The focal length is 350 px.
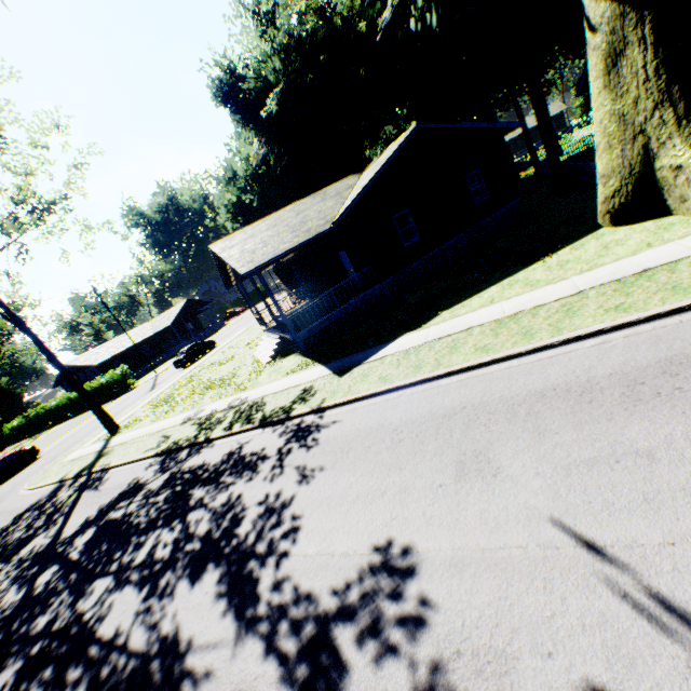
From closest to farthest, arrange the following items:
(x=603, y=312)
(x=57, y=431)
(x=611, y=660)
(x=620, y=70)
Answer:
1. (x=611, y=660)
2. (x=603, y=312)
3. (x=620, y=70)
4. (x=57, y=431)

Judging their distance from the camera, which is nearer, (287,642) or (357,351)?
(287,642)

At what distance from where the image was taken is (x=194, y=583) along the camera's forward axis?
6.05 meters

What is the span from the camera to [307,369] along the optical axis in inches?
536

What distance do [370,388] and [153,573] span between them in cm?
615

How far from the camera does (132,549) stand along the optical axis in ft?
26.7

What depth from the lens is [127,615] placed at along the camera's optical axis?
242 inches

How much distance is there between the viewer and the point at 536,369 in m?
6.74

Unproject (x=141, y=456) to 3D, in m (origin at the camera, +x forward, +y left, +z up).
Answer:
(14.13, 8.33, -4.53)

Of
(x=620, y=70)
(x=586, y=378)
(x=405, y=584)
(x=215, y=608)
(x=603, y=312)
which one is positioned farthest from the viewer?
(x=620, y=70)

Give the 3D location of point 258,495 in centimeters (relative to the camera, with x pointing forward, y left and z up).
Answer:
(756, 190, -327)

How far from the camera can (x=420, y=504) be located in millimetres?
5184

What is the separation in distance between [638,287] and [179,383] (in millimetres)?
27657

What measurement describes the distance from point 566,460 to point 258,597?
4.81m

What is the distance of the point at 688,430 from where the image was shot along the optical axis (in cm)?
421

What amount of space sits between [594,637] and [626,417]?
2935 millimetres

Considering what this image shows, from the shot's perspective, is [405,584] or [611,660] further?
[405,584]

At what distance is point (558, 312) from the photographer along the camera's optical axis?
8.03 meters

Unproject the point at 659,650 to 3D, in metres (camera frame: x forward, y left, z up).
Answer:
(2.75, -2.50, -2.43)

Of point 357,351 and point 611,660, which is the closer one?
point 611,660

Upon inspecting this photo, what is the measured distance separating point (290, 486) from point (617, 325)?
7187 millimetres

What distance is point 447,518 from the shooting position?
4746mm

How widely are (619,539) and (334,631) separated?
3.33 m
